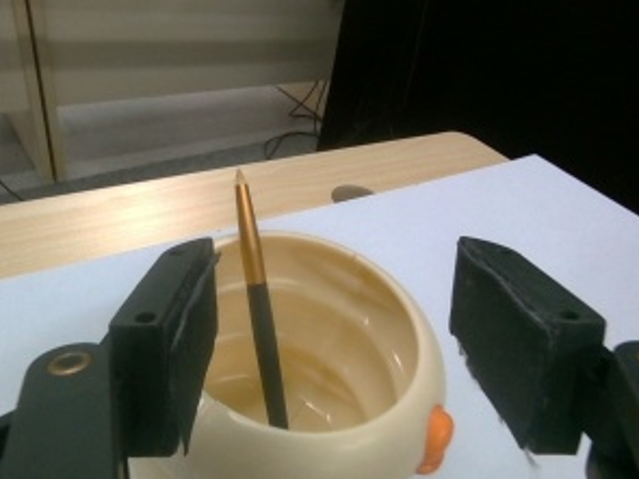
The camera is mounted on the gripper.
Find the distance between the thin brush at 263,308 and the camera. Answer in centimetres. 15.8 cm
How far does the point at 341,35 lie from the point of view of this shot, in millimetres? 1249 mm
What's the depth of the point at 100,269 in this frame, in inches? 10.6 in
